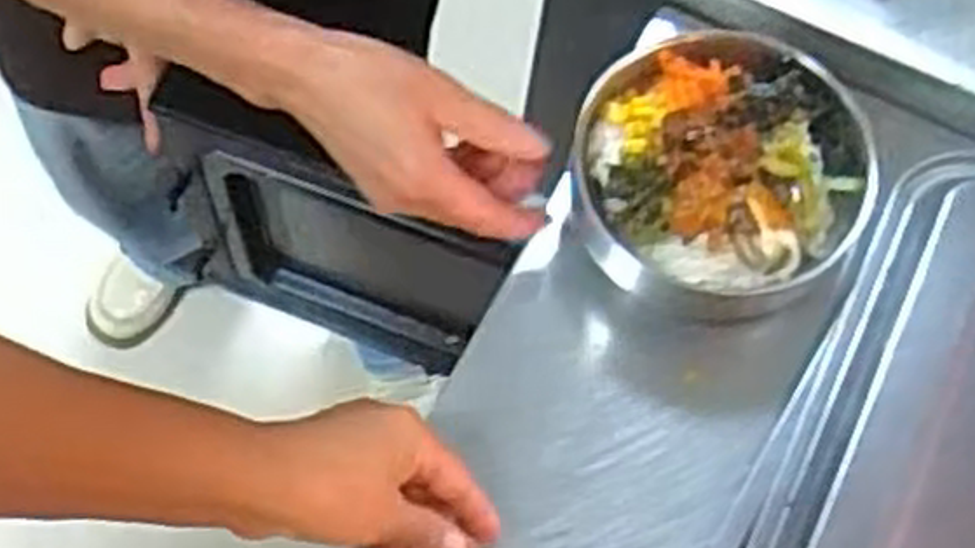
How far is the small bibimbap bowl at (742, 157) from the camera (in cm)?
62.9
